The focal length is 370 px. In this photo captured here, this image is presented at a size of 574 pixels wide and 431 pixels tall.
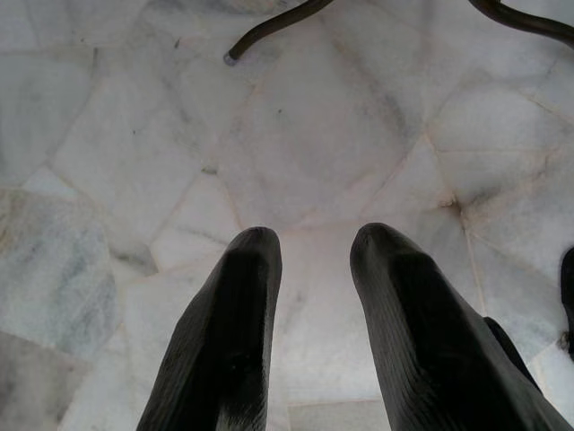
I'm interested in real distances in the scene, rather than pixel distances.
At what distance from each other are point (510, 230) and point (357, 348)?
33.8 cm

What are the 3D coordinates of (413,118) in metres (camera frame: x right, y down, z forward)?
(0.226, -0.183, 0.671)

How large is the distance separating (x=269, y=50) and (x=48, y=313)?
0.749 m

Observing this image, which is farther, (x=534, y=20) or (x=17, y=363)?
(x=17, y=363)

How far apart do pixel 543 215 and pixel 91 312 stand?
0.903 meters

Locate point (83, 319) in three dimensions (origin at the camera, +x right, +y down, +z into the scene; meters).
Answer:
(-0.450, 0.221, 0.796)

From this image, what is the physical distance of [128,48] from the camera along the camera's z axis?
0.808 m

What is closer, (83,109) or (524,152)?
(524,152)

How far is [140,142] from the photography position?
790 millimetres

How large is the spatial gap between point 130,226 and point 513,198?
0.743m

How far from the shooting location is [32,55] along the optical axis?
2.781 ft

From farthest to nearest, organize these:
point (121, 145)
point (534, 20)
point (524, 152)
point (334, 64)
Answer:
point (121, 145) → point (334, 64) → point (524, 152) → point (534, 20)

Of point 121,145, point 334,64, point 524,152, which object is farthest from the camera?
point 121,145

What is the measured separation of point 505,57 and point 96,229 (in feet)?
2.884

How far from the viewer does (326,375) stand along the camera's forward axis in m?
0.678

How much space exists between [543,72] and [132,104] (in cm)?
80.6

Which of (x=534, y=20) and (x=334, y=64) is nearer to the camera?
(x=534, y=20)

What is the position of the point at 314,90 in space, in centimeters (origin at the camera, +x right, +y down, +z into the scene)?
(4.7, -24.7, 71.1)

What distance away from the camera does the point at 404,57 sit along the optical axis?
26.81 inches

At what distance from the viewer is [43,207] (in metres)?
0.834

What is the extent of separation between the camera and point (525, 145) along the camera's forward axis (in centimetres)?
62.9

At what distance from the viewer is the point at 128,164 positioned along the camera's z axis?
79.3 centimetres

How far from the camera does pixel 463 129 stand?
2.136 ft
